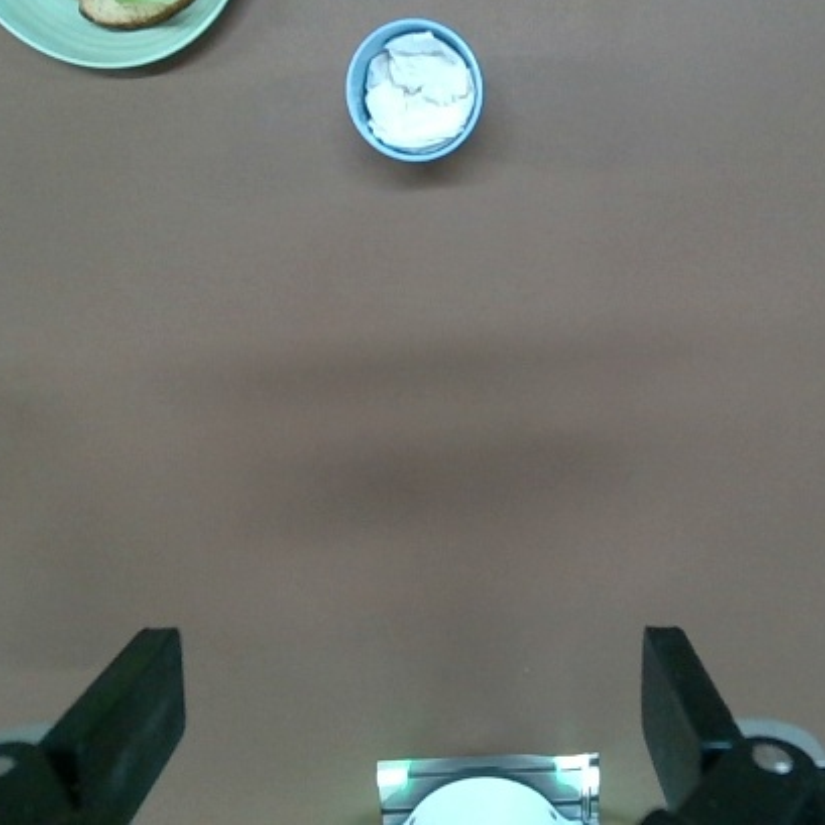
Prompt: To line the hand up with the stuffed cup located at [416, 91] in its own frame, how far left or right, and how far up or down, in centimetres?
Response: left: 2, up: 19

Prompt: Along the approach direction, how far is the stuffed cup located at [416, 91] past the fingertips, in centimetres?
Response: 33

